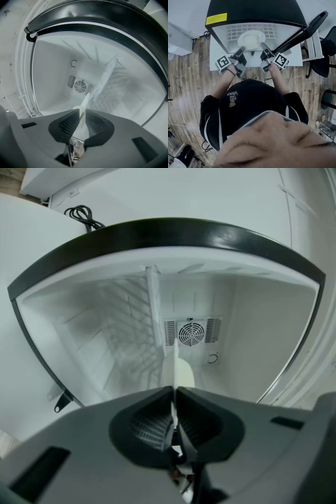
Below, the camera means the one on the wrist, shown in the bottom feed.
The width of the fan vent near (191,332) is 7.8 centimeters.
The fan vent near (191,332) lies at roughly 32.1 centimeters from the camera.
